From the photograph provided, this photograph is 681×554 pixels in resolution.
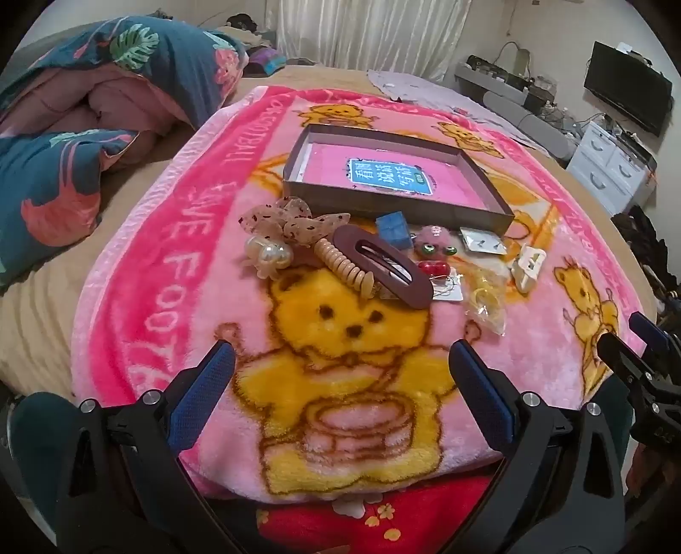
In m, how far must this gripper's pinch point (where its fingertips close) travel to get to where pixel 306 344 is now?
0.066

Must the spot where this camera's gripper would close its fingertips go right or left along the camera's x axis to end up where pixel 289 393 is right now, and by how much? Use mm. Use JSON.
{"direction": "left", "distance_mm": 35}

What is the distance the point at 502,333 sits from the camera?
19.8 cm

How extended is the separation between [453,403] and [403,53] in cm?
306.2

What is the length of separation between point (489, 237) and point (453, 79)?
10.269 ft

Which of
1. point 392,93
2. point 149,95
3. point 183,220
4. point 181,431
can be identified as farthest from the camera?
point 392,93

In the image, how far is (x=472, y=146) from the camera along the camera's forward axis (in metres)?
0.573

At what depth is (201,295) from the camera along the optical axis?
20.8 cm

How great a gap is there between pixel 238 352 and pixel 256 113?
569mm

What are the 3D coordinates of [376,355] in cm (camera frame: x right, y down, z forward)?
(2.8, 6.4, 19.1)

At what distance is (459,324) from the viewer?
213 mm

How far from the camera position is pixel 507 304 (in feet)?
0.773

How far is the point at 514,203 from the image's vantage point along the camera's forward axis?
401 mm

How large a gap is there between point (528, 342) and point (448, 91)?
1.705 m

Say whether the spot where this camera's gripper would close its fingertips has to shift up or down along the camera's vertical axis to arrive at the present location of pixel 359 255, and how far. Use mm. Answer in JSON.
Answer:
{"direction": "up", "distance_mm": 49}

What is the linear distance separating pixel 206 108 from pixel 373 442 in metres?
0.593

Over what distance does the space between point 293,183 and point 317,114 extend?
0.403 meters

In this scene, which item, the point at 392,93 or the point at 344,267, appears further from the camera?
the point at 392,93

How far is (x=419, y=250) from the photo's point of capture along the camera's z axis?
257 millimetres

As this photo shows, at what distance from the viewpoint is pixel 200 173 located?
13.69 inches

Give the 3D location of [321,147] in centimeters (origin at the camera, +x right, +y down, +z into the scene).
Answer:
(-3.2, -21.9, 42.8)

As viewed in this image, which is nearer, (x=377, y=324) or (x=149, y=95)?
(x=377, y=324)

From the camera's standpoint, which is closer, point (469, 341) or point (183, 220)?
point (469, 341)

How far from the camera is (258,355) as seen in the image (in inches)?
7.08

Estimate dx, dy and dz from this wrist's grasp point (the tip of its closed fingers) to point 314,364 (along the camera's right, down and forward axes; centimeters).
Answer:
(-1.8, 3.2, 5.0)

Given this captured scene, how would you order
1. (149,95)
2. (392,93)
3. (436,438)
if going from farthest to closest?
(392,93), (149,95), (436,438)

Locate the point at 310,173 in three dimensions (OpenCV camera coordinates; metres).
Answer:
(-0.042, -0.141, 0.360)
